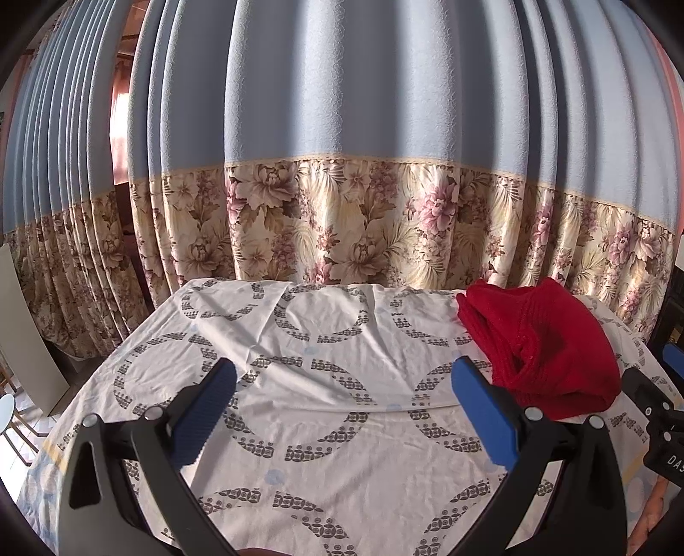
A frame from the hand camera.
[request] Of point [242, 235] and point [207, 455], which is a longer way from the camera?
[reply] Point [242, 235]
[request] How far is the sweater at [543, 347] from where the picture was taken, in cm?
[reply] 20.1 cm
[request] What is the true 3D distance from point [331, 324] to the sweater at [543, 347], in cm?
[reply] 29.7 cm
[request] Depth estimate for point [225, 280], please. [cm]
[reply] 52.5 cm
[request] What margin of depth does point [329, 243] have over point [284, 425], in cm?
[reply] 35.0 cm
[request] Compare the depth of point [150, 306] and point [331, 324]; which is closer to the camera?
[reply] Point [331, 324]
